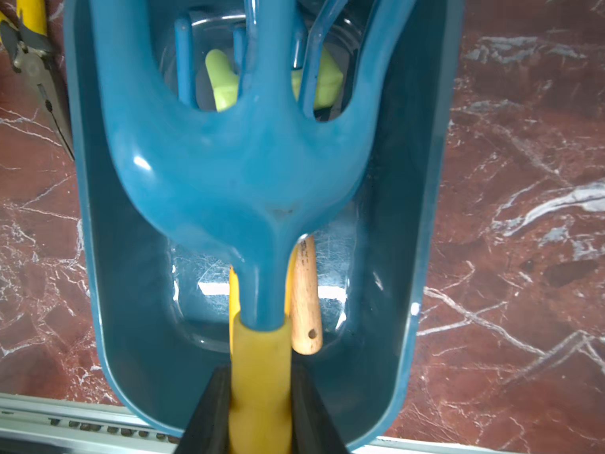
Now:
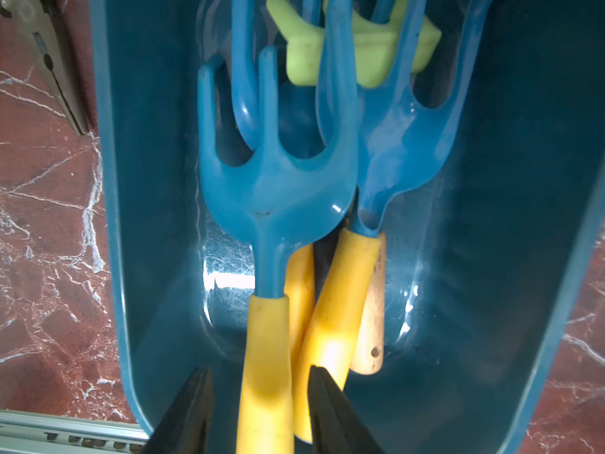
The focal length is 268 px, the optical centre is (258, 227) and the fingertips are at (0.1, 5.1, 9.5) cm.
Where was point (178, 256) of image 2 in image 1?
[149, 258]
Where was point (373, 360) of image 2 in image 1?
[311, 341]
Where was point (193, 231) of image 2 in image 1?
[162, 236]
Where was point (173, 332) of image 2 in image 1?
[146, 323]
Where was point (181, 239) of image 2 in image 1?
[151, 243]
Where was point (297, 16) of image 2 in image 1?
[227, 69]
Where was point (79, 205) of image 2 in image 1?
[74, 217]
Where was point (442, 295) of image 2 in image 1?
[367, 286]
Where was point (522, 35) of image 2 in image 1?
[395, 76]
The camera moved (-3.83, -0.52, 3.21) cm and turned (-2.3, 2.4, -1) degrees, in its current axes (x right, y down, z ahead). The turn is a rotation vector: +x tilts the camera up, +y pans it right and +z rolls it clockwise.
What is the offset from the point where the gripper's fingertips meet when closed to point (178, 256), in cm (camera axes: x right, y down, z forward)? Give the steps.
Same point in image 1: (149, 258)
Lens distortion: small
Corrected for the turn = (149, 258) rotated by (2.3, -2.4, 1) degrees = (136, 246)
Disparity in x = 136 - 178 = -42 px
Pixels from centre = 136 - 258 = -122 px
Depth = (focal length * move right - pixels from centre * move ahead) / disparity = (268 * (-3.83) - (-122) * 3.21) / (-42) = (-1026.44 - (-391.62)) / (-42) = -634.82 / (-42) = 15.1 cm
Right of the camera = (x - centre x) * depth / focal length = (178 - 258) * 15.1 / 268 = -4.5 cm
Down from the camera = (y - centre y) * depth / focal length = (256 - 227) * 15.1 / 268 = 1.6 cm
Offset = (right, down, depth) - fingertips = (-4.5, 1.6, 15.1) - (0.1, 5.1, 9.5) = (-4.6, -3.5, 5.6) cm
Would closing now pinch that exact spot? no
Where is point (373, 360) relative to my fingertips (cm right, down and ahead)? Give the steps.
Same point in image 1: (311, 341)
Lens distortion: small
Corrected for the turn = (311, 341) rotated by (2.3, -2.4, 1) degrees = (297, 329)
Disparity in x = 297 - 373 = -76 px
Pixels from centre = 297 - 258 = 39 px
Depth = (focal length * move right - pixels from centre * move ahead) / disparity = (268 * (-3.83) - 39 * 3.21) / (-76) = (-1026.44 - 125.19) / (-76) = -1151.63 / (-76) = 15.2 cm
Right of the camera ~ 6.6 cm
Down from the camera ~ 7.1 cm
Offset = (right, down, depth) - fingertips = (6.6, 7.1, 15.2) - (0.1, 5.1, 9.5) = (6.5, 2.0, 5.7) cm
Would closing now pinch that exact spot? no
